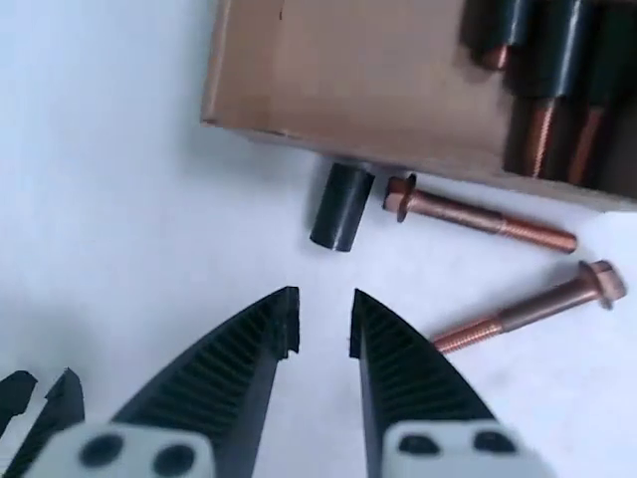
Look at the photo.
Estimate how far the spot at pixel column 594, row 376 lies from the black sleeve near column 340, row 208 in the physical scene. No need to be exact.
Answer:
123 millimetres.
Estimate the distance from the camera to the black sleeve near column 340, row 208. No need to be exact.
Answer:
176 millimetres.
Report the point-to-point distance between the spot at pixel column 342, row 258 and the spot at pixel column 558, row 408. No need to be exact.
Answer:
108 millimetres.
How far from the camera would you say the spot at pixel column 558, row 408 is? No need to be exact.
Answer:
185 millimetres.
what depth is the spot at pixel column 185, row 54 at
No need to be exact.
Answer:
198 millimetres.
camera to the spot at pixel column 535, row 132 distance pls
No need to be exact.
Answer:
166 millimetres.
